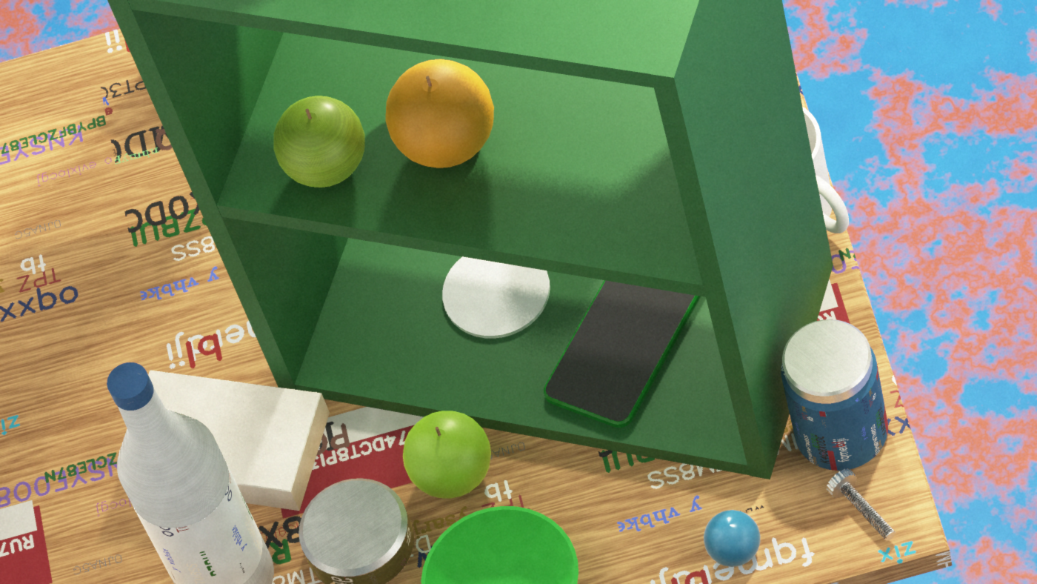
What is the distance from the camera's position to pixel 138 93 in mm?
3256

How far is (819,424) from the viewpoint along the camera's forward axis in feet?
9.474

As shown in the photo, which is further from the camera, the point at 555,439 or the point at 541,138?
the point at 555,439

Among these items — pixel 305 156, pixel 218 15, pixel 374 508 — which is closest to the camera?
pixel 218 15

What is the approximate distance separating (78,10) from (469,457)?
5.317 feet

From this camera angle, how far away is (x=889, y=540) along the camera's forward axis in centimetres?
291.2

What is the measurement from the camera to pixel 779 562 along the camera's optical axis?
2.918m

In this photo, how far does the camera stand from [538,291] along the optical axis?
3059 mm

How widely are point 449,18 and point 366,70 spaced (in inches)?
12.78

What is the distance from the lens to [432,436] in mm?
2956

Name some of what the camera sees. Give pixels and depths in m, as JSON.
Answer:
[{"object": "ball", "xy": [732, 538], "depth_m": 2.890}, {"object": "phone", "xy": [618, 351], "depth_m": 3.012}]

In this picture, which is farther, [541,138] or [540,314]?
[540,314]

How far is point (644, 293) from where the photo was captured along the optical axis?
3036 mm

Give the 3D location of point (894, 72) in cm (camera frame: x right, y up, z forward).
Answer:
(40.8, 23.9, 420.1)

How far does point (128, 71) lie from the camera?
10.726 feet

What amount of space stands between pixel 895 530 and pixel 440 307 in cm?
41.5

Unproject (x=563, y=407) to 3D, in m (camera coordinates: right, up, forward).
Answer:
(0.035, -0.089, 3.000)

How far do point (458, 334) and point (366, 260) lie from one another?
0.109 metres
